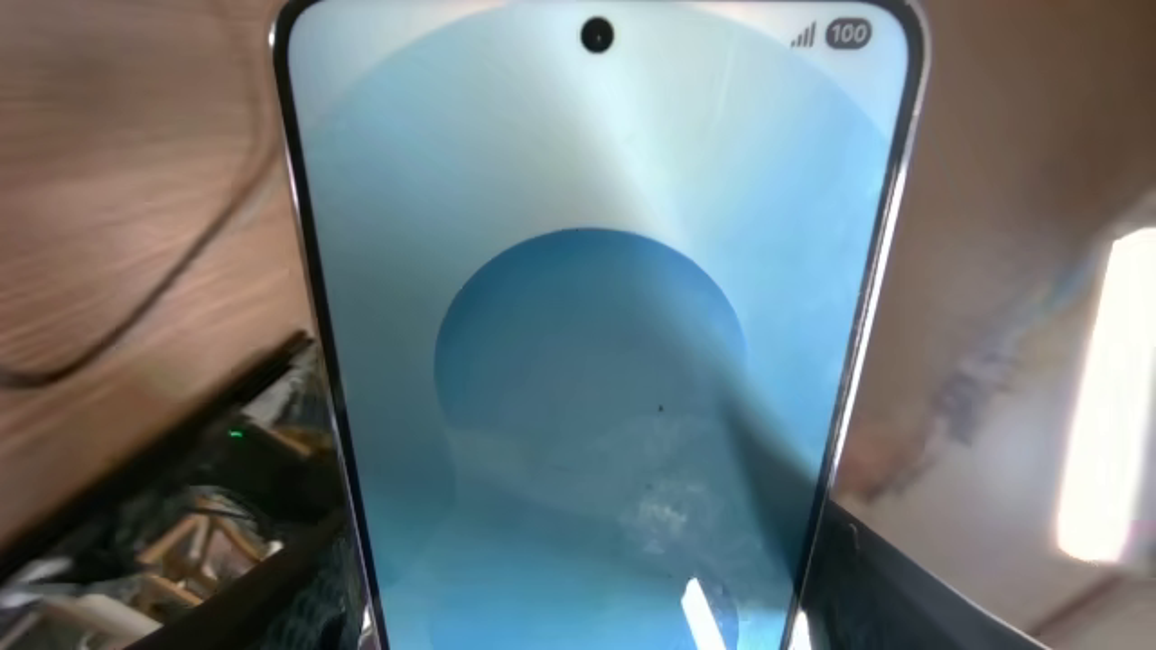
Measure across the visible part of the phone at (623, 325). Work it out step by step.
True size ≈ 7.1 cm
Edge pixels: (316, 325), (867, 325)
Size in pixels = 867 - 316 = 551 px
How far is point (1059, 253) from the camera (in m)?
0.800
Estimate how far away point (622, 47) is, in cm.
6.4
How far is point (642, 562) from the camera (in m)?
0.088
